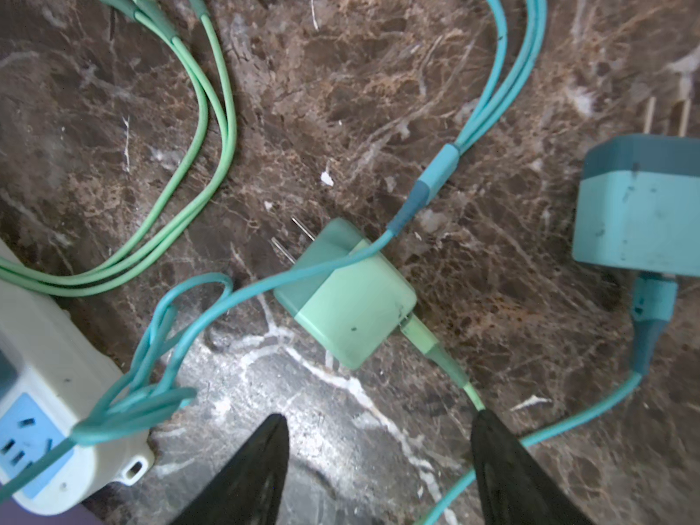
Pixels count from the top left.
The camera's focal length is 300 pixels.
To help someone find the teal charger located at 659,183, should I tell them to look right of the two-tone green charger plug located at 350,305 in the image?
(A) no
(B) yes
(B)
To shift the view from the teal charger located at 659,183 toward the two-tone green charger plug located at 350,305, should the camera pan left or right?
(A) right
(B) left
(B)
